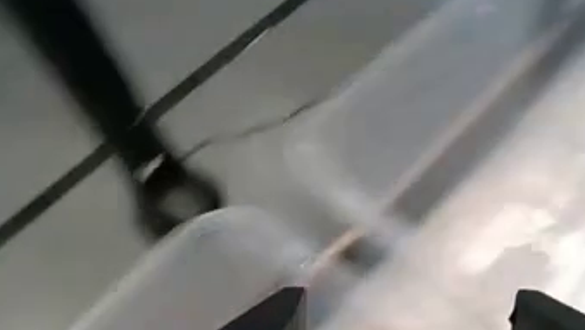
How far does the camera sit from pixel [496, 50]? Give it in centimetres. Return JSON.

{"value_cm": 38.1}

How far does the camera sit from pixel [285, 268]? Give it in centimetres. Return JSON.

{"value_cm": 26.7}

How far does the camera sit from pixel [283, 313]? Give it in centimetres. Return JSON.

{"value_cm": 9.1}

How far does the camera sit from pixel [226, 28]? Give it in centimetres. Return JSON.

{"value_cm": 206.0}

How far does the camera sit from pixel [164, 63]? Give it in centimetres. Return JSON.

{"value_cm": 201.6}

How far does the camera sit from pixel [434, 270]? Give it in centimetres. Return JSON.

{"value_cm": 38.3}

